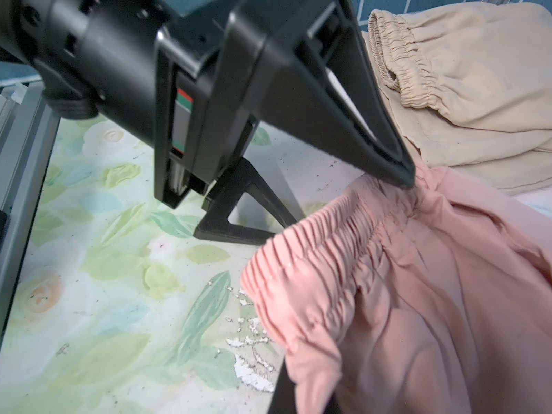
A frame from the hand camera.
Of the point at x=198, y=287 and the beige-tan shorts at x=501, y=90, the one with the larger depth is the beige-tan shorts at x=501, y=90.
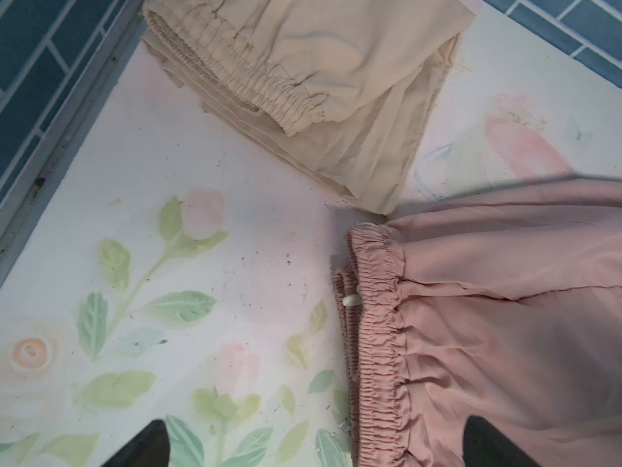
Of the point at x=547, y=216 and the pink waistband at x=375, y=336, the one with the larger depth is the point at x=547, y=216.
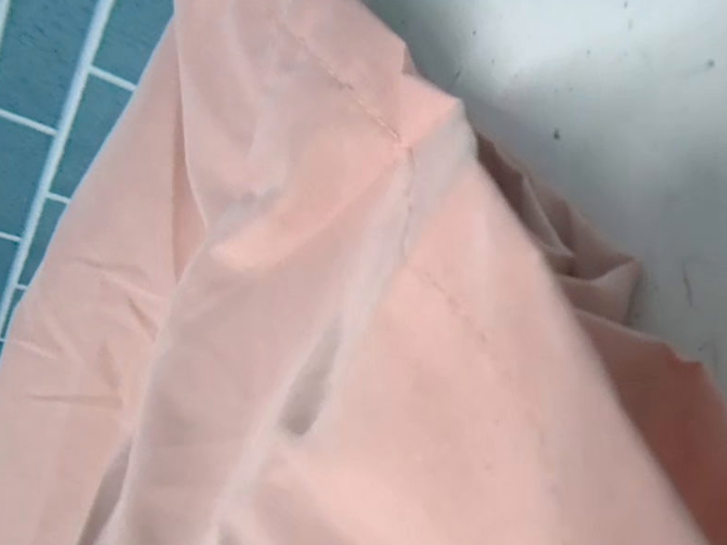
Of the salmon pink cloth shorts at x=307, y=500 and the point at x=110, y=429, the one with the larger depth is the point at x=110, y=429.
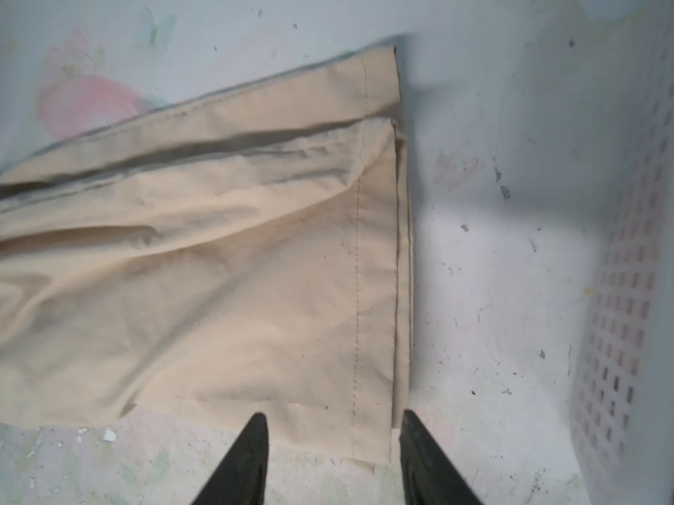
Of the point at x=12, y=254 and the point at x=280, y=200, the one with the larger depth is the point at x=12, y=254.
